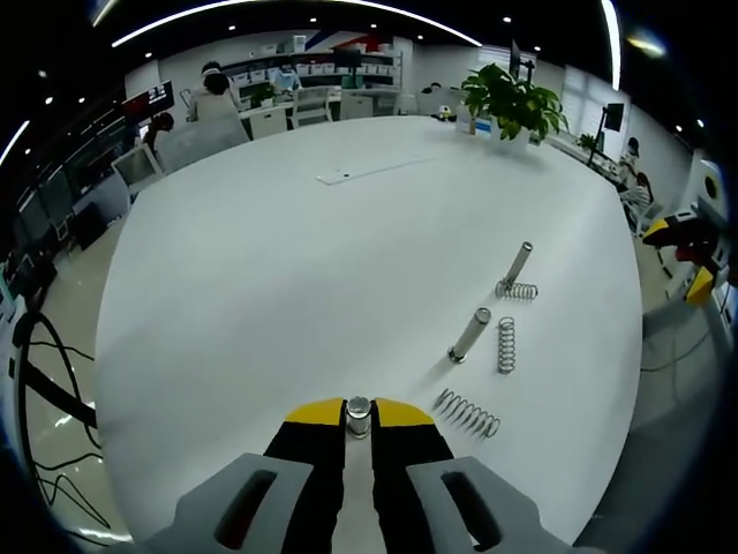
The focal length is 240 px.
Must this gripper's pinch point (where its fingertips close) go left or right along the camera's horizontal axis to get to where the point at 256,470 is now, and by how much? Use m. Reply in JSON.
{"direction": "left", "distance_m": 0.033}

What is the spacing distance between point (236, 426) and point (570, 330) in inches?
13.19

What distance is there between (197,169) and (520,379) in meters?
0.904

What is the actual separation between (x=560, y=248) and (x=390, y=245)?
287 mm

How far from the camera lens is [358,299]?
0.229 meters

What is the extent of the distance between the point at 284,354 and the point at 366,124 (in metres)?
0.980

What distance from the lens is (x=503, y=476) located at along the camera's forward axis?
0.117 meters

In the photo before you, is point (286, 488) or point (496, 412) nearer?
point (286, 488)

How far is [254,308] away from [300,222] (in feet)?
0.490

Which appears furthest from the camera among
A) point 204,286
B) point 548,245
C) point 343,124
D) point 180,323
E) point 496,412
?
point 343,124

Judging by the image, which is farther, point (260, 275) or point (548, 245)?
point (548, 245)

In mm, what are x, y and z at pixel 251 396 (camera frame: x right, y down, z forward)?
(-87, 85, 163)

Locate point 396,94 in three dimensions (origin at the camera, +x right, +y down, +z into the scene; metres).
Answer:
(0.244, -1.462, 1.401)

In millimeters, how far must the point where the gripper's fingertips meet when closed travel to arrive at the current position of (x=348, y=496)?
80

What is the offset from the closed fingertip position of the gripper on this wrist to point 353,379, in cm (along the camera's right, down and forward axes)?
(-1.1, 1.1, 6.2)

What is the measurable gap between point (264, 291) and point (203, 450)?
0.542 feet

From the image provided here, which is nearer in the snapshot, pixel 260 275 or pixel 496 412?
pixel 496 412

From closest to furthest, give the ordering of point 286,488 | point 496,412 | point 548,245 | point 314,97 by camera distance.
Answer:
1. point 286,488
2. point 496,412
3. point 548,245
4. point 314,97

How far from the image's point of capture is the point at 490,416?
0.493 ft

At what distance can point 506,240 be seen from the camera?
298 mm

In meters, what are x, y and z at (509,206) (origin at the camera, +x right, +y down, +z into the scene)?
(0.268, -0.151, 0.374)

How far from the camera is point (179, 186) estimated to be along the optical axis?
49.1 centimetres

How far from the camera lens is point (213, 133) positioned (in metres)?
0.767

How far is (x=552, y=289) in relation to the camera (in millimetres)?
237

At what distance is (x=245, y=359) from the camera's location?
0.184m

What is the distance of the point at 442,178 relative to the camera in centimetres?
43.4

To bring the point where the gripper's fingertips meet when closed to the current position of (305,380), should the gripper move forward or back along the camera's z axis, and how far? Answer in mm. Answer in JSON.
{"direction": "forward", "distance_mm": 60}
